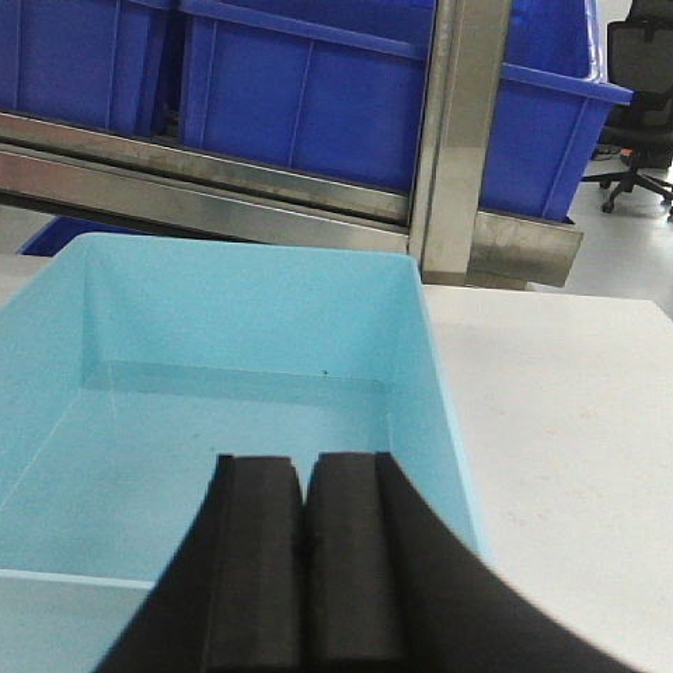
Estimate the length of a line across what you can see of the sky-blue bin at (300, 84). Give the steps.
True size ≈ 24.4 cm
Opposite edges: (183, 71), (421, 99)
Apparent size = √((421 - 183)² + (99 - 71)²) = 240 px
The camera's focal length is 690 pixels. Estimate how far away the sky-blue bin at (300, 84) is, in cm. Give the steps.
Distance from the camera = focal length × true size / apparent size = 690 × 24.4 / 240 = 70.2 cm
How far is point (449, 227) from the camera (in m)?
0.693
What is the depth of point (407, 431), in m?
0.401
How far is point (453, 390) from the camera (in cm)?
52.1
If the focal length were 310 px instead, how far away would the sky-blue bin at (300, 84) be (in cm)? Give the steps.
Distance from the camera = focal length × true size / apparent size = 310 × 24.4 / 240 = 31.5 cm
